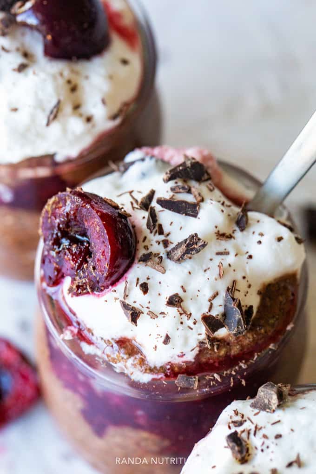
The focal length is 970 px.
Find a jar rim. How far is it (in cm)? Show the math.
Location: (169, 385)
Opposite edges: (83, 372), (306, 288)
Size in the image = sqrt((306 - 83)**2 + (372 - 288)**2) = 238 px
Actual size ~ 5.6 cm
Distance from the camera = focal length * actual size / size in the image = 970 * 5.6 / 238 = 22.8 cm
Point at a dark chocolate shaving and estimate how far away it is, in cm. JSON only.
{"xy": [187, 171], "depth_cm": 23.4}
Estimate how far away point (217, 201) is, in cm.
23.4
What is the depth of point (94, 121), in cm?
26.7
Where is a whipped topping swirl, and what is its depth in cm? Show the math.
Location: (186, 276)
Opposite edges: (89, 350), (260, 213)
Size in the image = sqrt((260 - 89)**2 + (350 - 213)**2) = 219 px
Actual size ~ 5.1 cm
Distance from the camera = focal length * actual size / size in the image = 970 * 5.1 / 219 = 22.6 cm
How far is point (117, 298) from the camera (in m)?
0.221
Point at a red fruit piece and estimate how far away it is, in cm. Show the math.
Location: (85, 241)
Opposite edges: (64, 192), (105, 288)
Size in the image = sqrt((105 - 64)**2 + (288 - 192)**2) = 104 px
Actual size ~ 2.4 cm
Distance from the camera = focal length * actual size / size in the image = 970 * 2.4 / 104 = 22.4 cm
